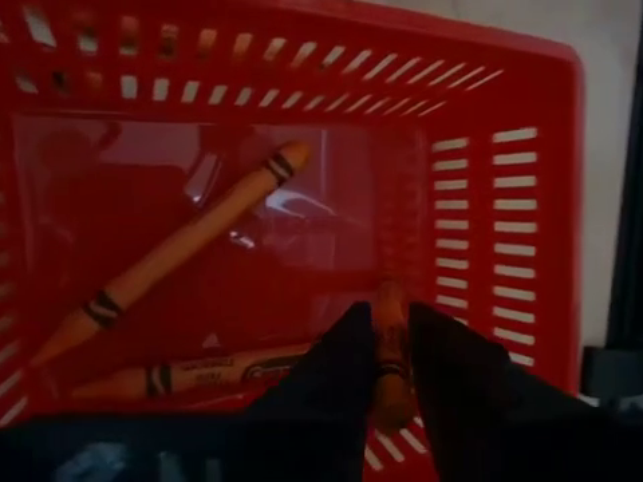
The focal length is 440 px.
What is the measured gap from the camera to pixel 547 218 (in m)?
0.122

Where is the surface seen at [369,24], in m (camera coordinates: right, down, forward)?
(0.010, -0.045, 0.090)

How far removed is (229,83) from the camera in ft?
0.366

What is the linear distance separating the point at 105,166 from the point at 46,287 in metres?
0.035

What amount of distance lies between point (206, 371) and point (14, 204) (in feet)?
0.220

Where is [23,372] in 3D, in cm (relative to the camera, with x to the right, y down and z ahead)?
(-7.6, 3.4, 11.6)

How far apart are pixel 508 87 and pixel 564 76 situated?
16 millimetres

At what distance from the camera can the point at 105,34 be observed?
86 millimetres

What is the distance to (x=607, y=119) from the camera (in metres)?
0.208

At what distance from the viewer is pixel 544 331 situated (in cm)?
12.5

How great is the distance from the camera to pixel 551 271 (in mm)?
122

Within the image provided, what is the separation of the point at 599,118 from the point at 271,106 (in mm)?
173

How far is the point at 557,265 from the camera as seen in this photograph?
0.120 m

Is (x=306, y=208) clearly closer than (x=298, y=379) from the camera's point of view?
No

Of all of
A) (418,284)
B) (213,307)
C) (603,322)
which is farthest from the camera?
(603,322)

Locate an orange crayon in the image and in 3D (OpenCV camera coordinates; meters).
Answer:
[390, 328], at (0.016, 0.020, 0.097)

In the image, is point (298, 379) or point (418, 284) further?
point (418, 284)

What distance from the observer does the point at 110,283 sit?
0.123 m
